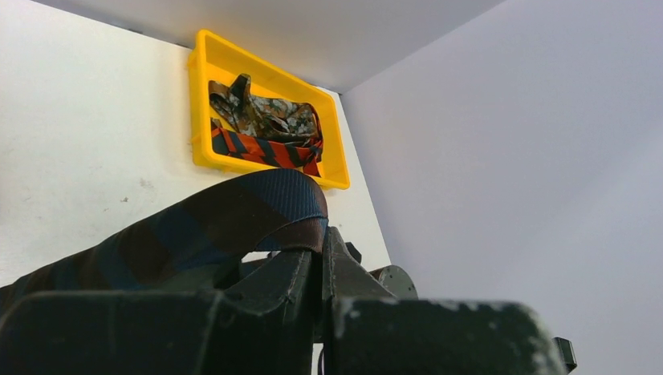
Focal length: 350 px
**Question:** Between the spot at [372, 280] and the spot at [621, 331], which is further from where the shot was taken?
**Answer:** spot at [621, 331]

